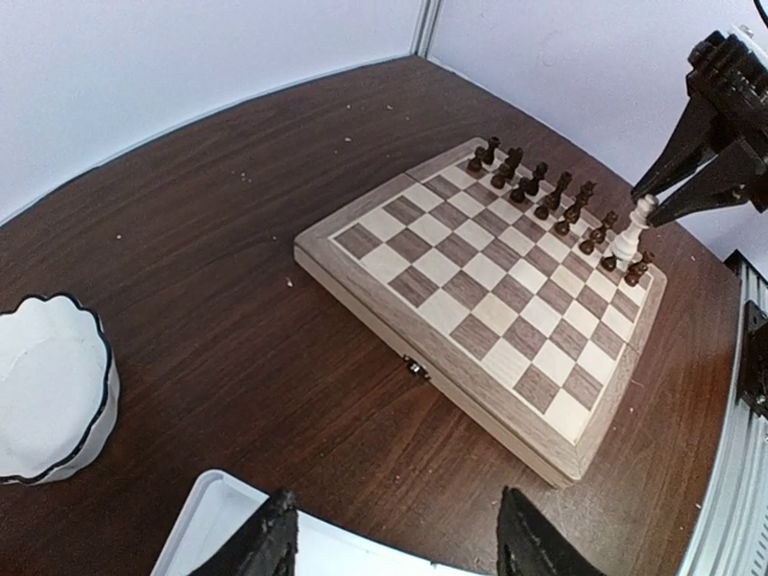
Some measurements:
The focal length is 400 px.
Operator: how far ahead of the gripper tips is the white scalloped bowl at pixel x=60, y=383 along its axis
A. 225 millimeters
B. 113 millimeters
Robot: B. 113 millimeters
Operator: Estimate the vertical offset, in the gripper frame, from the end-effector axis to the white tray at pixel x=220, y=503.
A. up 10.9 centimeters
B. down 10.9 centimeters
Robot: B. down 10.9 centimeters
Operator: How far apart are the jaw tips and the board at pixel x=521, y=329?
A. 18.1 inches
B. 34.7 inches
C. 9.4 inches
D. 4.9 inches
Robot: C. 9.4 inches
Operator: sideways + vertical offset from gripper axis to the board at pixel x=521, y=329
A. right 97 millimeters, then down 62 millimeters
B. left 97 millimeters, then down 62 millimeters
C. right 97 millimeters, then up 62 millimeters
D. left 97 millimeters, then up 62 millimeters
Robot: A. right 97 millimeters, then down 62 millimeters
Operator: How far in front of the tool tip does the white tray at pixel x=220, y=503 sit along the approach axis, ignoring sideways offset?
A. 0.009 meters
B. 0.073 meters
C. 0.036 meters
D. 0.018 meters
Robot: B. 0.073 meters
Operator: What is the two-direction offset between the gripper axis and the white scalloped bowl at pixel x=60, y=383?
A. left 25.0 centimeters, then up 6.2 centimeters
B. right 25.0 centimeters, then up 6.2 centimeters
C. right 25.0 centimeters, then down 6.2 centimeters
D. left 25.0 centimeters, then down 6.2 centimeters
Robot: D. left 25.0 centimeters, then down 6.2 centimeters
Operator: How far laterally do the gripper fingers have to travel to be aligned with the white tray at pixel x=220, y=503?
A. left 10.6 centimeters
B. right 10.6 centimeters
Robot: A. left 10.6 centimeters
